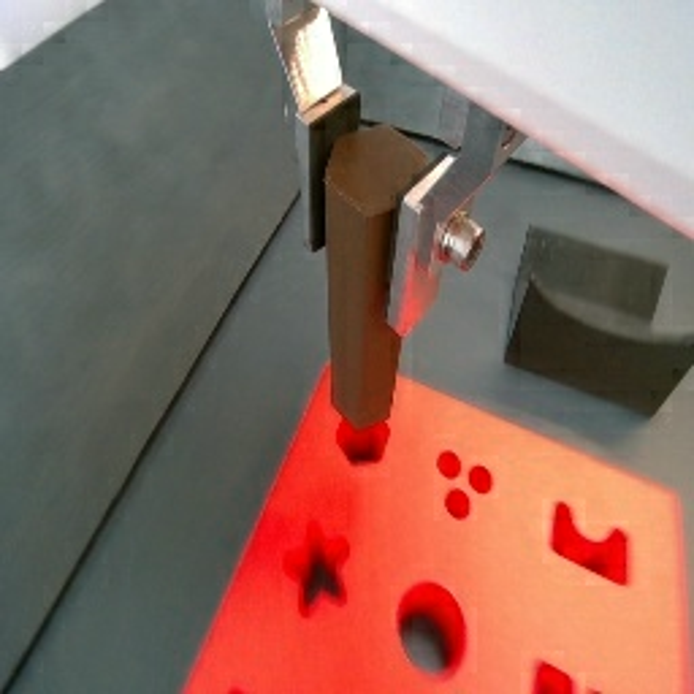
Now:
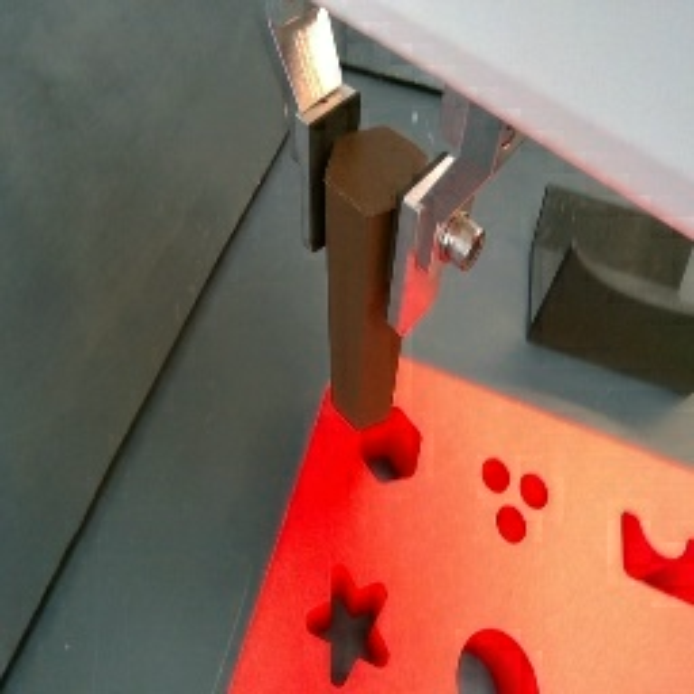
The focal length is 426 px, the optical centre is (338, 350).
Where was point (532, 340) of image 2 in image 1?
[509, 362]
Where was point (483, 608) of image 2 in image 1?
[427, 566]
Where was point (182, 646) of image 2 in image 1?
[194, 587]
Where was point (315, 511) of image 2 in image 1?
[299, 482]
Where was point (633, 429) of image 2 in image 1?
[594, 443]
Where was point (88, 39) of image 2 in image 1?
[145, 111]
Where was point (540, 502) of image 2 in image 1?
[485, 489]
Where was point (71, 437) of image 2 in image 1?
[118, 418]
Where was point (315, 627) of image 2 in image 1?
[290, 569]
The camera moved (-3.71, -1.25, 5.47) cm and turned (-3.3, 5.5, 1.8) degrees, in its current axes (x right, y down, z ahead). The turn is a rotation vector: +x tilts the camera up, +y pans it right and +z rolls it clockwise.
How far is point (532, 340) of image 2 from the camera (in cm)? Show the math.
Same point in image 1: (509, 362)
Lens distortion: small
Corrected for the turn = (509, 362) rotated by (3.3, -5.5, -1.8) degrees = (463, 333)
Parallax in x = 463 − 532 = -69 px
Pixels from centre = 463 − 338 = 125 px
Depth = (focal length × move right − pixels from centre × move ahead) ÷ parallax = (426 × (-3.71) − 125 × 5.47) ÷ (-69) = (-1580.46 − 683.75) ÷ (-69) = -2264.21 ÷ (-69) = 32.8 cm
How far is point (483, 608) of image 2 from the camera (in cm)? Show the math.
Same point in image 1: (427, 566)
Lens distortion: small, but non-square pixels can throw off triangulation
Depth by eye ≈ 19.3 cm
